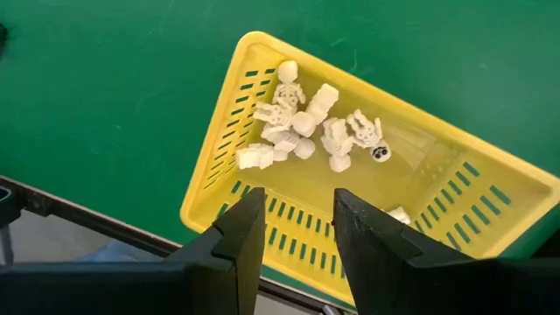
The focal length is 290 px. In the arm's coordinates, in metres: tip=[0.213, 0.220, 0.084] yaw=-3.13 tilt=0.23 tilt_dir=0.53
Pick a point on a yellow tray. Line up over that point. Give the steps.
Yellow tray: pixel (475, 195)
Spot straight below the gripper: (320, 132)
Offset right in the picture ≈ 0.088 m
Offset up in the picture ≈ -0.023 m
Picture right, in the arm's axes = (cos(yaw), sin(yaw)) = (cos(-3.13), sin(-3.13)) = (-1.000, -0.012)
Picture up, in the arm's axes = (-sin(yaw), cos(yaw)) = (0.012, -1.000)
Move = offset right × picture right + offset up × picture up = 0.088 × (-1.000, -0.012) + (-0.023) × (0.012, -1.000) = (-0.088, 0.022) m
Target = tip + move = (0.213, 0.220) + (-0.088, 0.022) = (0.125, 0.242) m
Length of the move = √((-0.088)² + 0.022²) = 0.091 m
Lined up before the move (within 0.02 m)? 0.091 ≥ 0.02, so no
